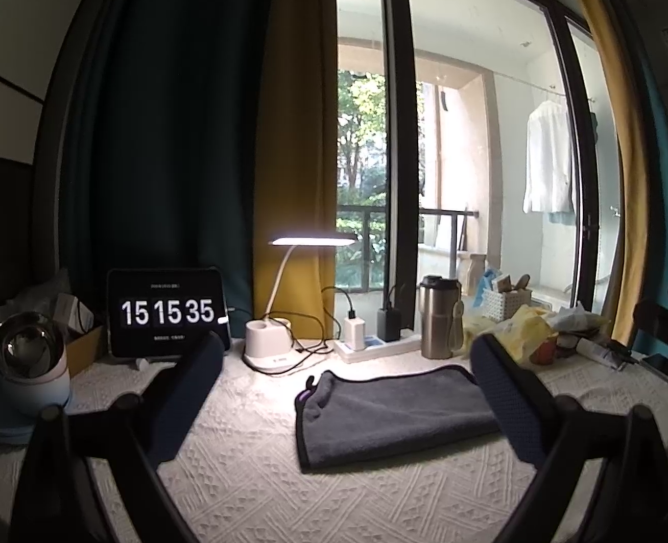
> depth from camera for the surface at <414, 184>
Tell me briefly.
76.6 cm from the camera.
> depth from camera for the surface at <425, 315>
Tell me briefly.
60.0 cm from the camera.
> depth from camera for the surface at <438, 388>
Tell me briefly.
46.1 cm from the camera.
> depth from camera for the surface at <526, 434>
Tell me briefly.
6.7 cm from the camera.
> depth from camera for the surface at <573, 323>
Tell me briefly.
51.4 cm from the camera.
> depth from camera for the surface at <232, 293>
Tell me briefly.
64.4 cm from the camera.
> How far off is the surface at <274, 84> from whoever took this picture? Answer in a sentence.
It's roughly 52.7 cm from the lens.
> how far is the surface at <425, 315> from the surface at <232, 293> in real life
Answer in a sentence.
I get 40.1 cm.
